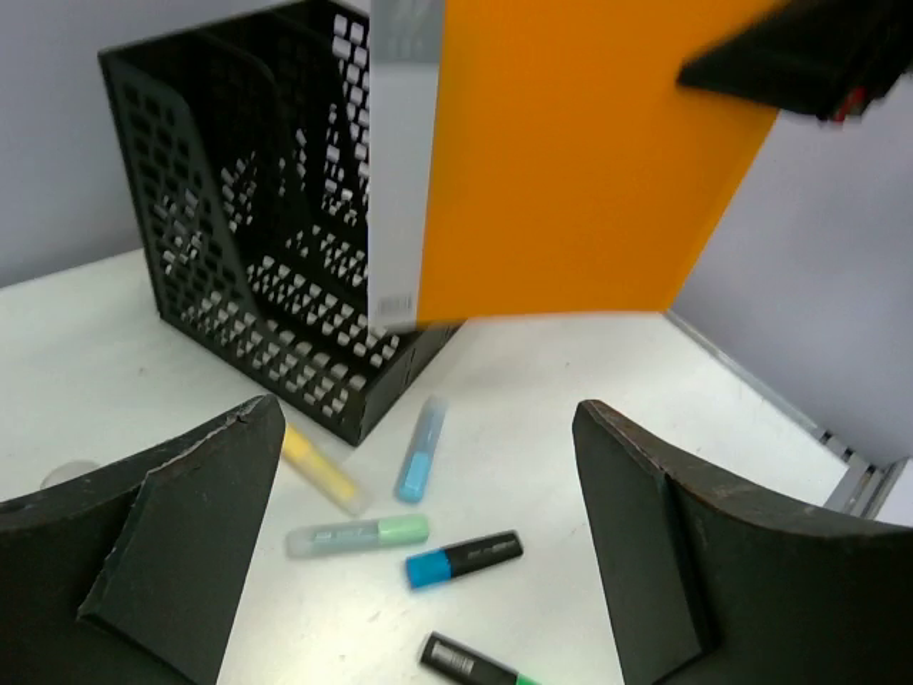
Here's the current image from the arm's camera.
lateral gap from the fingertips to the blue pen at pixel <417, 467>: 0.022 m to the left.
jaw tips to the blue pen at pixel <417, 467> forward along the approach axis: 0.163 m.
